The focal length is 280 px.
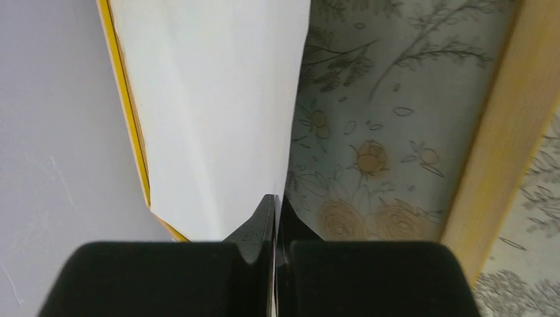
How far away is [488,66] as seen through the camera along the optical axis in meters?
0.10

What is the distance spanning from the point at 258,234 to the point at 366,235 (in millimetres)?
99

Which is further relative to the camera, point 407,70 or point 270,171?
point 270,171

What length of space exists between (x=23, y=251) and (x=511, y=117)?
55.8 centimetres

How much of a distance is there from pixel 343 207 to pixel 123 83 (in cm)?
34.3

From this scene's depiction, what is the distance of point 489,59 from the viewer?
9.9 cm

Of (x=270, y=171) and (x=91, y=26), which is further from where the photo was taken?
(x=91, y=26)

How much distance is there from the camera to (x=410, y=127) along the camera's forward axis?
0.421 ft

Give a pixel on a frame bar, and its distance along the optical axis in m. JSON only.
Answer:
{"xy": [508, 125], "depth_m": 0.100}

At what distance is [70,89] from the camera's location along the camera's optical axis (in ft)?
1.36

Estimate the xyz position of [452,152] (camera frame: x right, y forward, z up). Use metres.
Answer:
(0.071, 0.118, 0.004)

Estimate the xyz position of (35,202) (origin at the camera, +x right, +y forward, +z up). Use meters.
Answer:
(-0.352, 0.402, -0.058)

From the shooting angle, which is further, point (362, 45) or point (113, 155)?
point (113, 155)

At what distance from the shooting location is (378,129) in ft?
0.46

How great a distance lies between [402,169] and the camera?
0.452 feet

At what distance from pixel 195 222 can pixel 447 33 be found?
13.83 inches

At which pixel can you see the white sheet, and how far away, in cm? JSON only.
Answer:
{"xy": [211, 112], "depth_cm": 25.5}

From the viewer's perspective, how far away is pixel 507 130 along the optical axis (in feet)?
0.33

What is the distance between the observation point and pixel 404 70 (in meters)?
0.12
